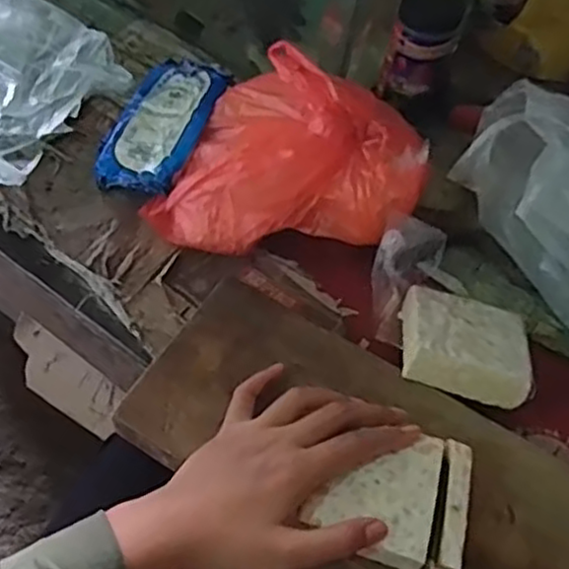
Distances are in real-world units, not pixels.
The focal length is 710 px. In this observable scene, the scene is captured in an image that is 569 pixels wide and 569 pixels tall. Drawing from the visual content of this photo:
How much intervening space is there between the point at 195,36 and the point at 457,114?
27.8cm

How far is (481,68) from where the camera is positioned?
2.637 feet

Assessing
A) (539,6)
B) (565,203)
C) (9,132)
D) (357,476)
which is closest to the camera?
(357,476)

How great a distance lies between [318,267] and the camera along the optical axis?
615 millimetres

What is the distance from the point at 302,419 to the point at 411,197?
0.679ft

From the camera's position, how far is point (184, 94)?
644 millimetres

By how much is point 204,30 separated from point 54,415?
2.339 feet

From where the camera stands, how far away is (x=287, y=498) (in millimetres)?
407

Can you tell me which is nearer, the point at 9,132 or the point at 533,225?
the point at 533,225

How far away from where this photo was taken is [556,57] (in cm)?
76.5

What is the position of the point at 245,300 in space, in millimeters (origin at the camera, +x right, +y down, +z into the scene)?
(-32, 13, 540)

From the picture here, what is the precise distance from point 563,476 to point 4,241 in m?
0.464

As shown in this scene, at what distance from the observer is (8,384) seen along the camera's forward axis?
120.3 centimetres

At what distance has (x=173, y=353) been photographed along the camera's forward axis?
1.673 feet

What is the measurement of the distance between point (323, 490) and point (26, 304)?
729 millimetres

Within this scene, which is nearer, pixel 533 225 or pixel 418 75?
pixel 533 225

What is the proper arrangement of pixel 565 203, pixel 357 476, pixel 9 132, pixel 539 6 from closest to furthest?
pixel 357 476, pixel 565 203, pixel 9 132, pixel 539 6

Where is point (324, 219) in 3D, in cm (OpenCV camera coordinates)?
(2.9, -5.0, 58.0)

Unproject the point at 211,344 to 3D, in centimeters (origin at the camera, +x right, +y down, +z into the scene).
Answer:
(-5.5, 4.6, 51.9)

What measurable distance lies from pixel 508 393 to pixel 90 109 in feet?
1.477

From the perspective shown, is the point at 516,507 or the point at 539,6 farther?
the point at 539,6

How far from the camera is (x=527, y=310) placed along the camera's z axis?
60.9 cm

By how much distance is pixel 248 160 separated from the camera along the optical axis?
1.857 feet
